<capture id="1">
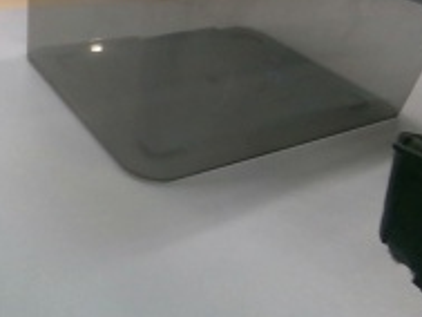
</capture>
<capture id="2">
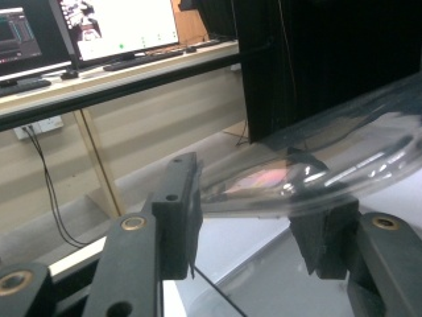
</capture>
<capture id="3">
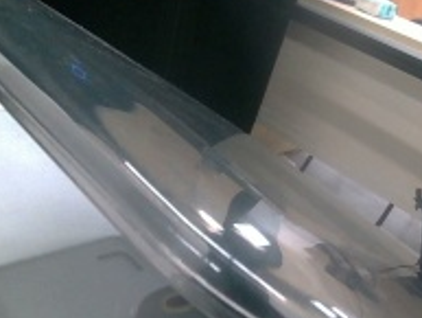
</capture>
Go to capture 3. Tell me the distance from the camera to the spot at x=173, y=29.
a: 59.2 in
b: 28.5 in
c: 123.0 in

a: 59.2 in

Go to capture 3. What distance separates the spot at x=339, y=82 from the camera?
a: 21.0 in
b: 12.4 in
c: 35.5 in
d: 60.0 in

d: 60.0 in

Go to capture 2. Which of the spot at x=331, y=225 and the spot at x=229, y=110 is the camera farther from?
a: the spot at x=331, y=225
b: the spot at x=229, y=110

b: the spot at x=229, y=110

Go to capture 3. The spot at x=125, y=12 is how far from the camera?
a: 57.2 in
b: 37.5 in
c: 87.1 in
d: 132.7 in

a: 57.2 in

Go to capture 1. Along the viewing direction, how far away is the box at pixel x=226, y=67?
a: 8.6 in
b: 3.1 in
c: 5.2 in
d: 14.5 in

a: 8.6 in

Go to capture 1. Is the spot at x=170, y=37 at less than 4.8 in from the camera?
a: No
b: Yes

a: No

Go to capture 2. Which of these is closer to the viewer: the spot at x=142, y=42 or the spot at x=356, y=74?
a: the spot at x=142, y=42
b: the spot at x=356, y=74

b: the spot at x=356, y=74

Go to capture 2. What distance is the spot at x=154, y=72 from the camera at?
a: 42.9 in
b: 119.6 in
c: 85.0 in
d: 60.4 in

a: 42.9 in

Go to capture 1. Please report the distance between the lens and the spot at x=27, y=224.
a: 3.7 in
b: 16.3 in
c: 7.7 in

c: 7.7 in

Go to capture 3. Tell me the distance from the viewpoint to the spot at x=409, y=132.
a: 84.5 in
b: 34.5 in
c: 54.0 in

c: 54.0 in

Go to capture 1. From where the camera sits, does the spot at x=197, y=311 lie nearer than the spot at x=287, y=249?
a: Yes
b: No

a: Yes

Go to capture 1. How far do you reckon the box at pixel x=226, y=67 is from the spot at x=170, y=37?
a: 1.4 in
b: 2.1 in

a: 1.4 in

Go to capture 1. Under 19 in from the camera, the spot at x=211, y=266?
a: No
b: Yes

b: Yes

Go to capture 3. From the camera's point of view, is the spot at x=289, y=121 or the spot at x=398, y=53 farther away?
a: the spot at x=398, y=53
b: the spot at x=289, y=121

b: the spot at x=289, y=121

